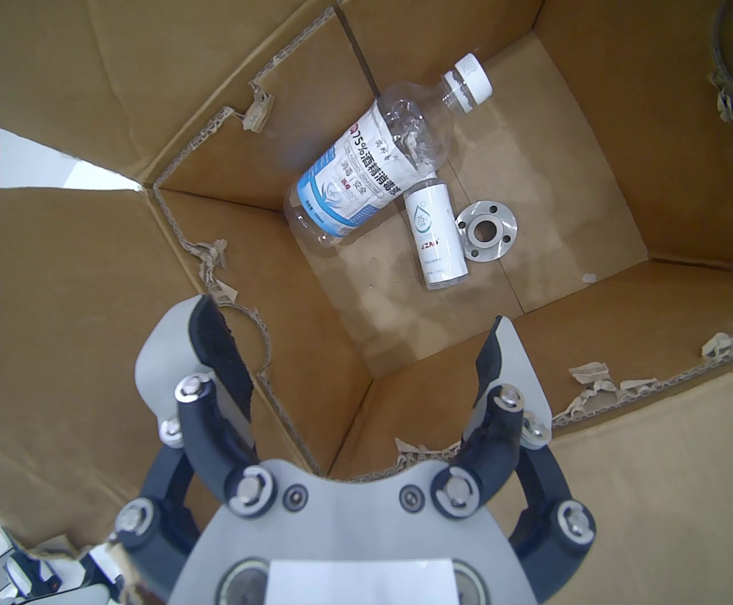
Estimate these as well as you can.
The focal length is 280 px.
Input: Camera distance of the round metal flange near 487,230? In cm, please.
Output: The camera is 25.5 cm from the round metal flange near 487,230.
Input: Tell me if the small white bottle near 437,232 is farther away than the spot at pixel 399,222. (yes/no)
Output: No.
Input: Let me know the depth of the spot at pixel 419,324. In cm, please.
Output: The spot at pixel 419,324 sits about 29.7 cm away.
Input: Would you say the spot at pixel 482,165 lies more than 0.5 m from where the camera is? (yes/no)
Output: No.
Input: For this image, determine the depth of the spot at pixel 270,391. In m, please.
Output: 0.190 m, roughly.
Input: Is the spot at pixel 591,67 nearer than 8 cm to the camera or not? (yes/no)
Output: No.
